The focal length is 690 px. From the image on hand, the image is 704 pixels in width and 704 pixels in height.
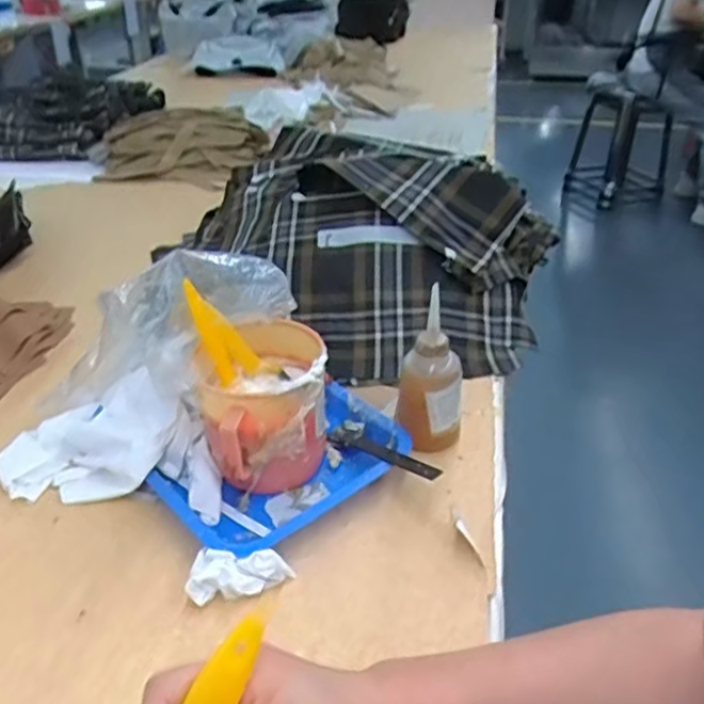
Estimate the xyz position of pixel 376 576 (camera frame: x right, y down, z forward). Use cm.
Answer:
(2.0, 18.3, 56.6)

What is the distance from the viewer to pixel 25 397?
76.4cm

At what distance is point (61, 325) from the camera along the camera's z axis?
0.91 metres

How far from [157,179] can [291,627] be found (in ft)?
3.31

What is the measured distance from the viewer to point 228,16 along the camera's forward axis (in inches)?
85.46

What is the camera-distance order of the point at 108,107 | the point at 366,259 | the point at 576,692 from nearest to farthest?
the point at 576,692
the point at 366,259
the point at 108,107

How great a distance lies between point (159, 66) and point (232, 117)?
0.80 m

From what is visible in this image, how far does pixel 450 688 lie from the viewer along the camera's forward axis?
13.28 inches

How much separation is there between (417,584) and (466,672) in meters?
0.21

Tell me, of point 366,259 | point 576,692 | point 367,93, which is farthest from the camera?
point 367,93

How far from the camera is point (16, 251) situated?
3.514 feet

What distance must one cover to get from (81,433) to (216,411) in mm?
168

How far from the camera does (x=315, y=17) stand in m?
2.19

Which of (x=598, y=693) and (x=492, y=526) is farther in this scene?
(x=492, y=526)

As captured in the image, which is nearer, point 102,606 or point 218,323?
point 102,606

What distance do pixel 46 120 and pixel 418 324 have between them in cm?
112.1

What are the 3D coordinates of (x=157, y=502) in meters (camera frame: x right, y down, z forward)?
(-0.179, 0.139, 0.639)

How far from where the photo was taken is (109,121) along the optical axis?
1531 millimetres

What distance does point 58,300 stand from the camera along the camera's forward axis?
123.4 centimetres

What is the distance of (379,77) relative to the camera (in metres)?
2.08

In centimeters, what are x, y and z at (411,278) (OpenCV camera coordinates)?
(7.2, -8.9, 84.1)

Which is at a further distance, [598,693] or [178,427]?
[178,427]

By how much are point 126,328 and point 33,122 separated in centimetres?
114.8
